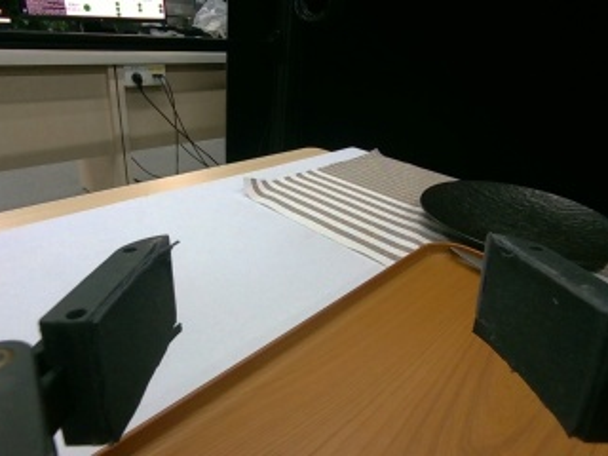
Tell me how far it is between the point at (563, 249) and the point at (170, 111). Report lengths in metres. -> Approximately 1.574 m.
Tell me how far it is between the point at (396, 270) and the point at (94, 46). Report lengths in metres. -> Approximately 1.416 m.
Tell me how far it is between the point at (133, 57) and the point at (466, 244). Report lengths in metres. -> Approximately 1.415 m.
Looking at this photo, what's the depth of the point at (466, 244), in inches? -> 17.3 in or so.
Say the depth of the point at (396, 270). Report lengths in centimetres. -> It's about 36.6 cm away.
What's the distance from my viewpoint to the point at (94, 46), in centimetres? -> Maybe 135.4 cm.
